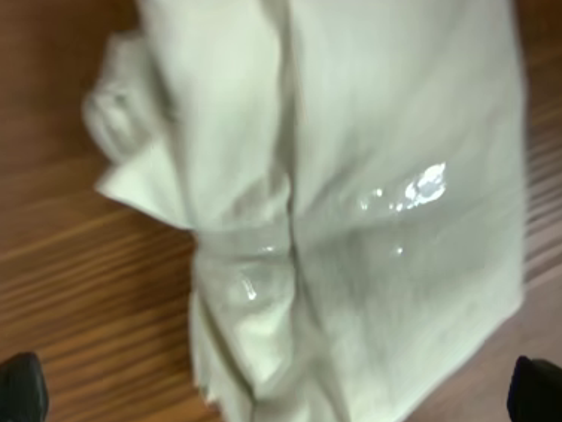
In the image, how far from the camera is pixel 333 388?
21.5 centimetres

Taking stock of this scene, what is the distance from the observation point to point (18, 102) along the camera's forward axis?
6.91 inches

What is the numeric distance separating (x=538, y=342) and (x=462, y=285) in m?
0.109

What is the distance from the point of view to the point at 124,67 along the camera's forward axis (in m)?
0.167

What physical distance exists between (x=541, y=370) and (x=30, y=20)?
185 mm

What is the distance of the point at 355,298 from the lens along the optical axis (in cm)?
22.1

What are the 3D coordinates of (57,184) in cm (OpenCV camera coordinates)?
(-8.7, -1.1, 18.9)

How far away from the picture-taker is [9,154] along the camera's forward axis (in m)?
0.180

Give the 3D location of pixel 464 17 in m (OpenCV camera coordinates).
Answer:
(0.082, -0.087, 0.213)

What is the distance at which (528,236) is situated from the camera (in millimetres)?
282

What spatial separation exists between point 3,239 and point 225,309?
91 millimetres

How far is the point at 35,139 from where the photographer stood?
18.1 centimetres

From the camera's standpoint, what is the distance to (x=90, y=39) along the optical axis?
176mm

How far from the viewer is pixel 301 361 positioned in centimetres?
21.5

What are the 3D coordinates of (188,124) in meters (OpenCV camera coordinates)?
(-0.032, -0.030, 0.168)

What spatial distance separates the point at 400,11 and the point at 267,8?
6.1 centimetres

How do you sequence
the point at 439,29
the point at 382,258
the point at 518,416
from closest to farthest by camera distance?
the point at 518,416 < the point at 439,29 < the point at 382,258

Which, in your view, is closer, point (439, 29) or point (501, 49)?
point (439, 29)

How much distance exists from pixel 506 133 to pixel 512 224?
2.17 inches

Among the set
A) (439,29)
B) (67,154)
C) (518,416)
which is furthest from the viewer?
(439,29)

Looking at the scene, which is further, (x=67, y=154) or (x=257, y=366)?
(x=257, y=366)

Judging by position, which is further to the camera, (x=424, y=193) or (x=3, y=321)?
(x=424, y=193)

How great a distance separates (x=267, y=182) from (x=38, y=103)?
90mm
